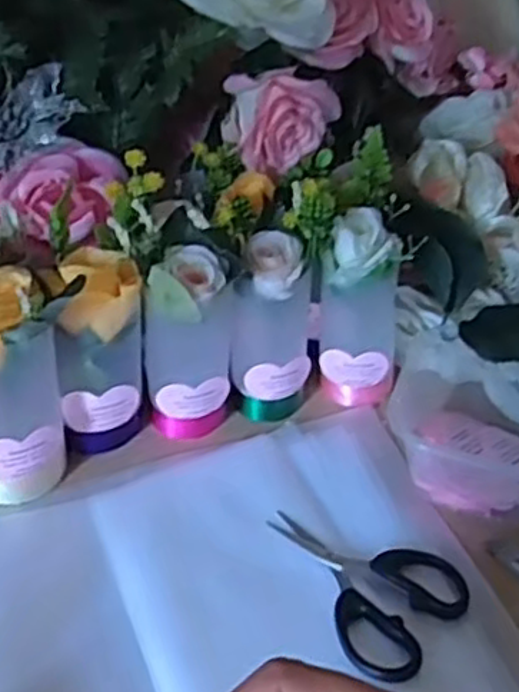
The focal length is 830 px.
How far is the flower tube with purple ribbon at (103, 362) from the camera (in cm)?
49.4
